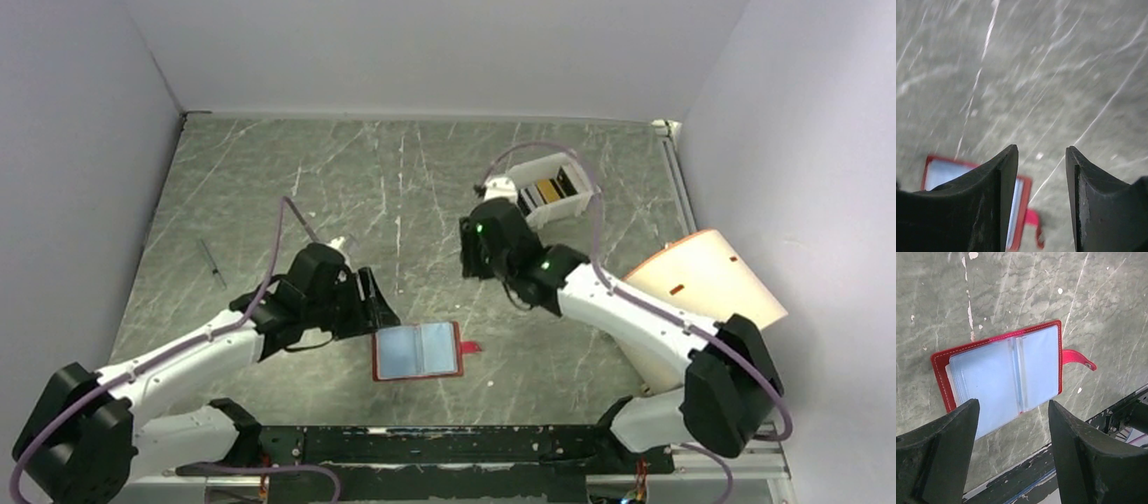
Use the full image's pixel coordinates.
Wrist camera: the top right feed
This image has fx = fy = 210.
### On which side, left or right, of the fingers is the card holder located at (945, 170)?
left

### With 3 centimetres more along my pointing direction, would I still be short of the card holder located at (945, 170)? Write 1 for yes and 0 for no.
1

